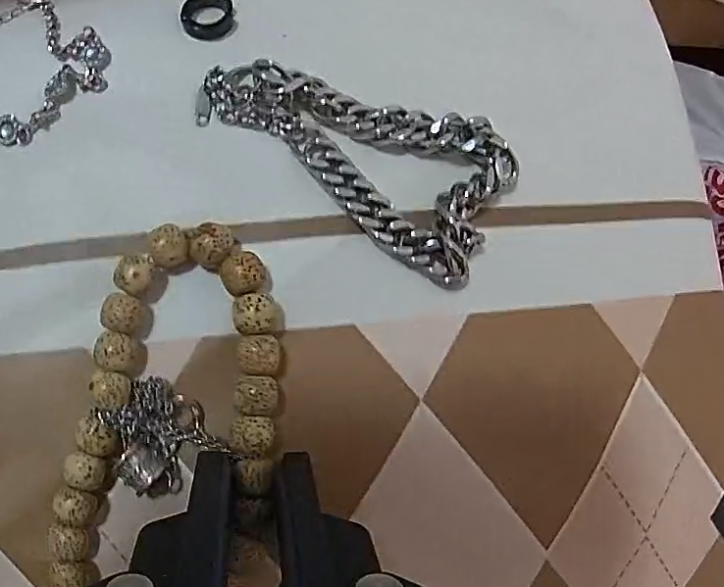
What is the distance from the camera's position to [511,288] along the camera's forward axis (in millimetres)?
142

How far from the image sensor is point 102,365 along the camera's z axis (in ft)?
0.396

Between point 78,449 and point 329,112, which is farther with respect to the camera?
point 329,112

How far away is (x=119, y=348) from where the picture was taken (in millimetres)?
121

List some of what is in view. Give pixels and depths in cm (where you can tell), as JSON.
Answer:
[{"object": "checkered cloth", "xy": [532, 416], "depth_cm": 13.8}, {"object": "heavy silver chain", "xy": [375, 152]}, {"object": "thin crystal chain", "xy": [2, 83]}, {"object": "tan bead bracelet", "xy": [125, 328]}]

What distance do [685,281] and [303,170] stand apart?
107mm

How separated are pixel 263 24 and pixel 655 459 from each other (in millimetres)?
150

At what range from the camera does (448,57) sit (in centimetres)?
14.8

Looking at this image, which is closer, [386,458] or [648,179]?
[386,458]

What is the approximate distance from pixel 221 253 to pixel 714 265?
13.6 cm

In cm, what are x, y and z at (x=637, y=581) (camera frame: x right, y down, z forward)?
(7.7, 7.4, 13.7)

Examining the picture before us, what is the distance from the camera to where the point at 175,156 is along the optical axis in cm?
13.3

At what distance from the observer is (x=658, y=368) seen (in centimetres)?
14.6

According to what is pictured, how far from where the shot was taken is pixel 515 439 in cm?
13.7

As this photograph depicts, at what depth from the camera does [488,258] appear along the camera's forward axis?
0.142 metres

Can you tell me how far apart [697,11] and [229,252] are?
66.0 cm

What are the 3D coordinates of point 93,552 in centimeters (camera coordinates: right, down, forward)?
(-5.8, 5.8, 11.7)
